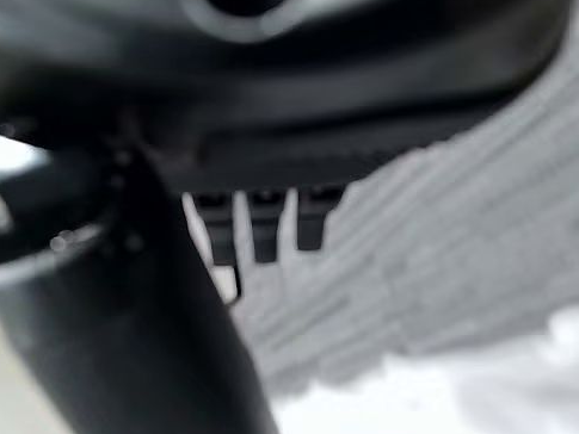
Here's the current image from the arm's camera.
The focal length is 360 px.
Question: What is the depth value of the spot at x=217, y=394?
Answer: Roughly 8.2 centimetres.

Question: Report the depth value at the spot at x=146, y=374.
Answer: Roughly 7.0 centimetres.

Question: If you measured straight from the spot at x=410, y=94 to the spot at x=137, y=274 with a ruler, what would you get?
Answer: Roughly 5.7 centimetres.

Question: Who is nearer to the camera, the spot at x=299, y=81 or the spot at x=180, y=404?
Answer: The spot at x=299, y=81.

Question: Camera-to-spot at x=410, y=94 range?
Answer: Roughly 6.1 centimetres.

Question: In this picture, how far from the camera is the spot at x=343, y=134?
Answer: Roughly 6.6 centimetres.

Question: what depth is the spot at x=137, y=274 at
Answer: Roughly 6.6 centimetres.

